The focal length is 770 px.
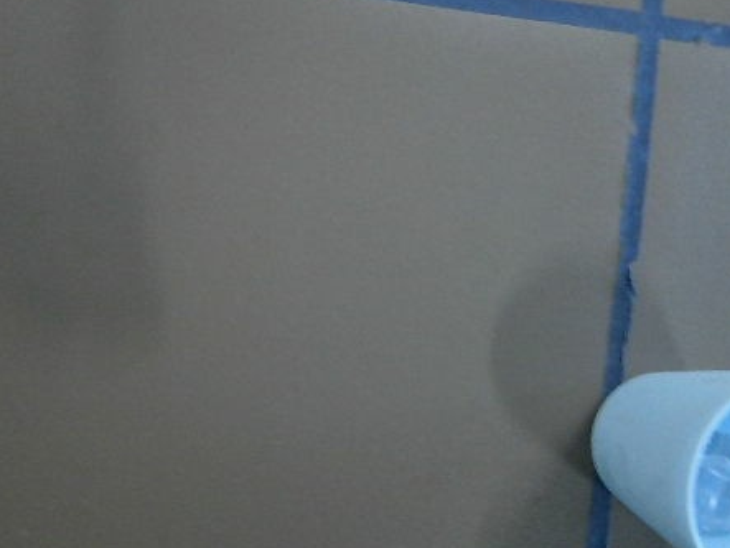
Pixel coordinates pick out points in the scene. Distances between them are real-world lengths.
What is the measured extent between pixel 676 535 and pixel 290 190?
18.4 centimetres

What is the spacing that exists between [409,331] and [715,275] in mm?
137

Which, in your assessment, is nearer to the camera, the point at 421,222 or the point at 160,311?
the point at 160,311

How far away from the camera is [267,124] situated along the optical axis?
0.983ft

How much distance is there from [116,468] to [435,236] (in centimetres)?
15.5

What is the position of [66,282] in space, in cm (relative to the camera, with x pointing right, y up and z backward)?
(-11.3, -0.3, -28.5)

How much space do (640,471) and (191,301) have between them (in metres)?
0.18

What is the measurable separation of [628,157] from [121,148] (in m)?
0.21

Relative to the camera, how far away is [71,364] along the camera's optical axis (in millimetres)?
285

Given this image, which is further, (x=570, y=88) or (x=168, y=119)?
(x=570, y=88)

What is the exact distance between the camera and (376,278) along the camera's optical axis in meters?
0.31

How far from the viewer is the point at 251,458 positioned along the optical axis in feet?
0.98

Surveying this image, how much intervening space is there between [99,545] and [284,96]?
0.19m

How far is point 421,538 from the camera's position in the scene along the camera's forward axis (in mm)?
311

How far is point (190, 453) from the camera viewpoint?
293 mm

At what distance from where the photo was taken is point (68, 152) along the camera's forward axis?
0.935ft

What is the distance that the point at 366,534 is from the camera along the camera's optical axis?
307mm

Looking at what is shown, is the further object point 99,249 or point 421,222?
point 421,222

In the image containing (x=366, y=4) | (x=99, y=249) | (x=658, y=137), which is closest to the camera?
(x=99, y=249)

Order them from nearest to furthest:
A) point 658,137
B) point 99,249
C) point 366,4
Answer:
1. point 99,249
2. point 366,4
3. point 658,137

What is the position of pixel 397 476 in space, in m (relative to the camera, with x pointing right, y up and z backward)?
(0.013, -0.082, -0.309)

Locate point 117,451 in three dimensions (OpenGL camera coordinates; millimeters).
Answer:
(-94, -68, -288)

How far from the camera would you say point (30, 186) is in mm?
282
